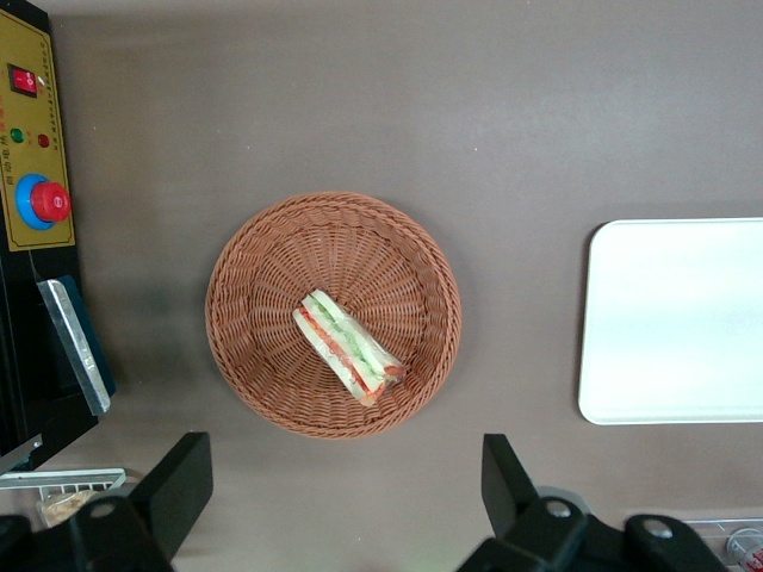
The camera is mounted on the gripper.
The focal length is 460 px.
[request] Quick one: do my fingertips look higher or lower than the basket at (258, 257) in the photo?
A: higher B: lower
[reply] B
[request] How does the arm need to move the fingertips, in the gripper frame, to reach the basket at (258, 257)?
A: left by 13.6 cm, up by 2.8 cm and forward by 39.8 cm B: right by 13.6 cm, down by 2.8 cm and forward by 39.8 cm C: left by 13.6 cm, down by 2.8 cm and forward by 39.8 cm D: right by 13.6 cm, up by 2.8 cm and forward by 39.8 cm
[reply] A
